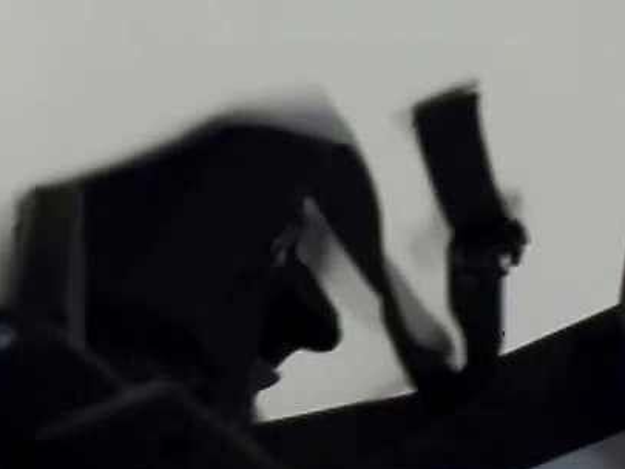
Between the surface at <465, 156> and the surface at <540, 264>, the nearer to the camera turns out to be the surface at <465, 156>.
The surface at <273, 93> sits 599 mm from the camera.
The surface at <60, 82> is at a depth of 543 mm.
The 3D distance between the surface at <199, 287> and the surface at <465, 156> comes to 186 mm.
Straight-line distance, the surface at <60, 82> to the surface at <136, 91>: 41 mm.
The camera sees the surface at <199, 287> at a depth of 598 mm.
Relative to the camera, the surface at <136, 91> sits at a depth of 565 mm.
